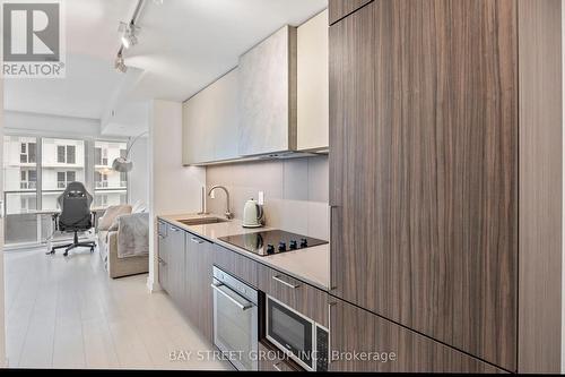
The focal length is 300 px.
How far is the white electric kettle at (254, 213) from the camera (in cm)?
265.0
